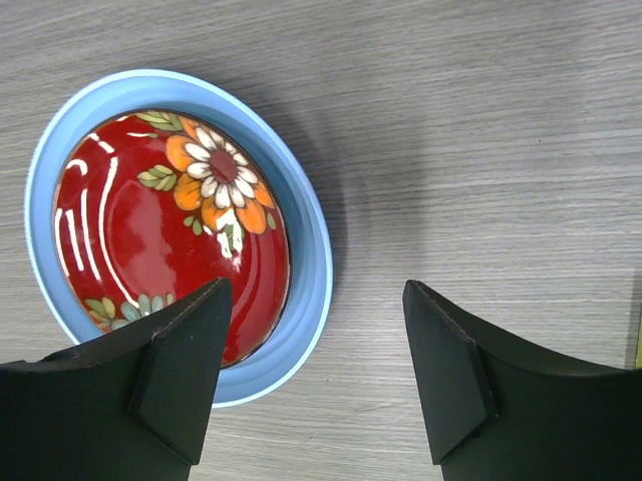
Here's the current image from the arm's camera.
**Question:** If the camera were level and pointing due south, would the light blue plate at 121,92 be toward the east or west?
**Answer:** east

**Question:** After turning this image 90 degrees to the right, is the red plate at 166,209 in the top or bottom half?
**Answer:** top

